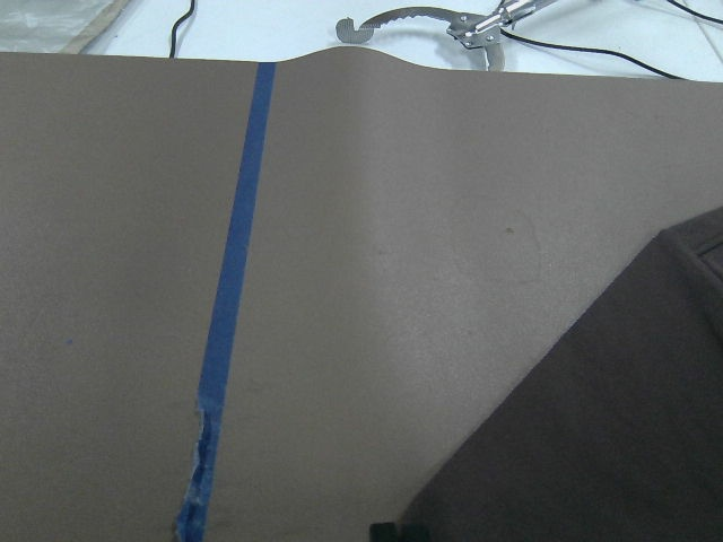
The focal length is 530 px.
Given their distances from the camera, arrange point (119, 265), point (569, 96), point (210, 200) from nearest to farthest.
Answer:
point (119, 265)
point (210, 200)
point (569, 96)

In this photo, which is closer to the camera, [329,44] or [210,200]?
[210,200]

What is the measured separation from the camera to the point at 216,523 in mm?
167

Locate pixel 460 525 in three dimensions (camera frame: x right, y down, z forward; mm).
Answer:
(32, 82, 170)

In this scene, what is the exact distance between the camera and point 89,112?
272 millimetres

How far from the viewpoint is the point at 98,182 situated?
0.804 ft

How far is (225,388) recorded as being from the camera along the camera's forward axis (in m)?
0.192

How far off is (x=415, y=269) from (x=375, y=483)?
90 mm

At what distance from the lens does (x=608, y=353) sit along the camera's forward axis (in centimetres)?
20.8

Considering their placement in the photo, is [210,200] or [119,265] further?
[210,200]

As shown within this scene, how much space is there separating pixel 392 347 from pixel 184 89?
186mm

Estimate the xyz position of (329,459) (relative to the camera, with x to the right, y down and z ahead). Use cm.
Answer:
(-1.1, 6.3, 18.0)

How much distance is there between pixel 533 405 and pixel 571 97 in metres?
0.188

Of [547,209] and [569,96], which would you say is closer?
[547,209]

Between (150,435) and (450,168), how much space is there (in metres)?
0.178

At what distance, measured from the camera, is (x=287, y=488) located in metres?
0.174

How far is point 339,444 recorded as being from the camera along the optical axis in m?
0.183

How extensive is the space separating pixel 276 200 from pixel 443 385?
0.373ft

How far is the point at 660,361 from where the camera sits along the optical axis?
207 millimetres

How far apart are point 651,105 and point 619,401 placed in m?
0.186

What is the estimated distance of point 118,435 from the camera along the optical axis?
7.13 inches

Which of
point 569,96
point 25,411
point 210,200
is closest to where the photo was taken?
point 25,411

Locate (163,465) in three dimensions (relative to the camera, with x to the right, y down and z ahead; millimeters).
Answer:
(-67, 64, 176)
